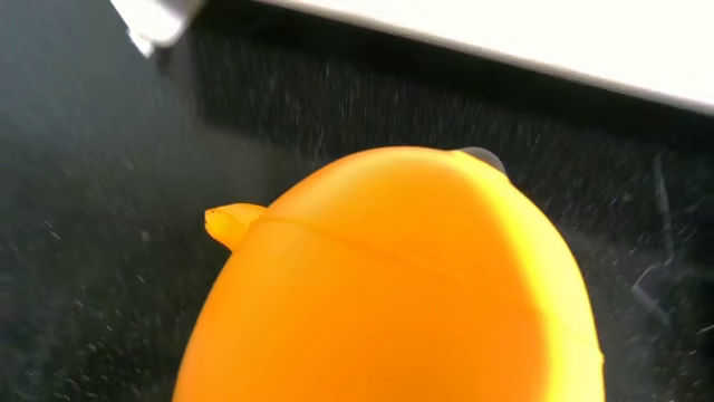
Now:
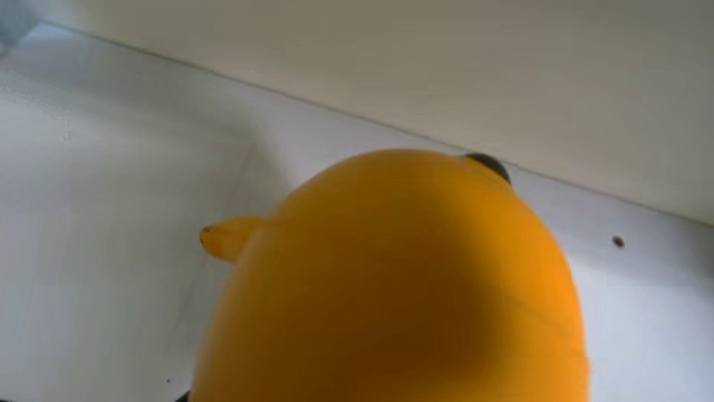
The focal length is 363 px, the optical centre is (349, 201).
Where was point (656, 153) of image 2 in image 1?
out of view
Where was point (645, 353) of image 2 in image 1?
out of view
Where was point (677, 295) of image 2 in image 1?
out of view
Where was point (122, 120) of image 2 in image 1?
out of view
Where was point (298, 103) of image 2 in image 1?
out of view
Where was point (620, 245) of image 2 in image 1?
out of view
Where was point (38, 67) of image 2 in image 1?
out of view
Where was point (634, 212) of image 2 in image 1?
out of view
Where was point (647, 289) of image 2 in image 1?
out of view
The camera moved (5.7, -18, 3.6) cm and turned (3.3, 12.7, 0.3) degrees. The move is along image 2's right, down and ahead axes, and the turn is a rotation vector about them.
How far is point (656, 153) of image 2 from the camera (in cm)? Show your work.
Same point in image 1: out of view, so can't triangulate
Estimated depth ~ 21.3 cm
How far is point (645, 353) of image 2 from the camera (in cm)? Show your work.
Same point in image 1: out of view, so can't triangulate
Estimated depth ~ 20.3 cm
